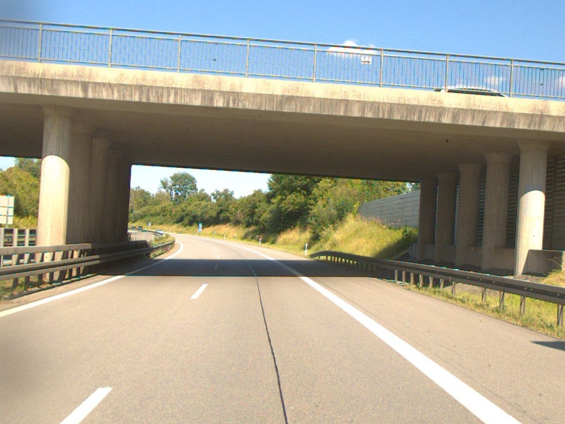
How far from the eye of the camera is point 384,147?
30.9m

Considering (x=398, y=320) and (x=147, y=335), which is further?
(x=398, y=320)

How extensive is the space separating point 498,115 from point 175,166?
2281 cm

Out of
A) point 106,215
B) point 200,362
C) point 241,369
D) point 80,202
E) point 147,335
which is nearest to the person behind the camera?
point 241,369

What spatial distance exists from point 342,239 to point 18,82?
159 ft

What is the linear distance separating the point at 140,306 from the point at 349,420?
448 inches

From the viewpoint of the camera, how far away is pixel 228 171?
43606 mm

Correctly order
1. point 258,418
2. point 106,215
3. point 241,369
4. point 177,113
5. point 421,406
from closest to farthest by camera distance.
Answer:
1. point 258,418
2. point 421,406
3. point 241,369
4. point 177,113
5. point 106,215

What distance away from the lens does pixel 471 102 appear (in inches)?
962

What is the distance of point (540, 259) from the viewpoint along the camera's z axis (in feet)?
84.8

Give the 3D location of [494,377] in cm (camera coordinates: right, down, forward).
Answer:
(239, 177, 864)

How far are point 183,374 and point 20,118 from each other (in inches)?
871

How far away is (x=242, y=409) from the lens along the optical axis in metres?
6.94

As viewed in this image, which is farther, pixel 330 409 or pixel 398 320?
pixel 398 320

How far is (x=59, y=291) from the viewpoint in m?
21.9

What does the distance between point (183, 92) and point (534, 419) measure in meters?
18.7

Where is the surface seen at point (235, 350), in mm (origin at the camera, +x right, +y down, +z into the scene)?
(-647, 1825, 10617)

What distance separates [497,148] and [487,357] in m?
20.6

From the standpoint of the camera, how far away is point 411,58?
80.5ft

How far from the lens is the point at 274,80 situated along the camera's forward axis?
24.2 metres

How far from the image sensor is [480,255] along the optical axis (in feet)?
105

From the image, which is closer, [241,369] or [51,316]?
[241,369]

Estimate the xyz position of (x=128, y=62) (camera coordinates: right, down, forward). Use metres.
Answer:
(-4.78, -4.39, 24.02)
